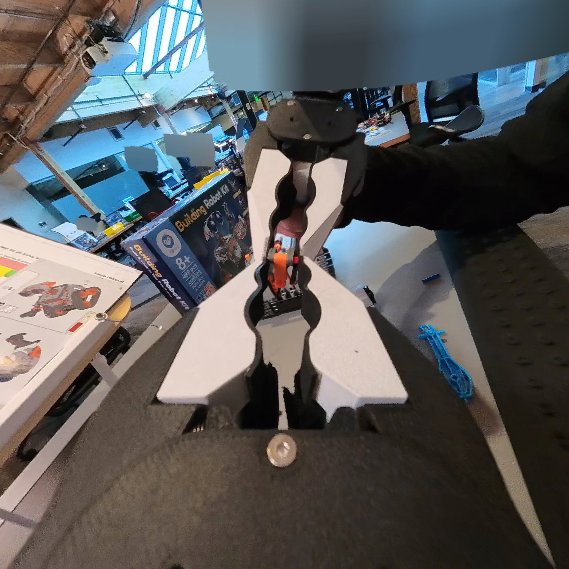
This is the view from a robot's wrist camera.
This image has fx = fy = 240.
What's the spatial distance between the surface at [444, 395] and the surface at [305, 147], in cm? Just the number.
18.8

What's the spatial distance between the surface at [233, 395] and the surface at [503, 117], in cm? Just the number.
398.2

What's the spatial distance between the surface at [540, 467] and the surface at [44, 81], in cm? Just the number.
728.7

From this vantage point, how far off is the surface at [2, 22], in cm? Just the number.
315.8

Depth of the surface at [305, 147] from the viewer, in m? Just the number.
0.189

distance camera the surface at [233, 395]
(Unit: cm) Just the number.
6.7

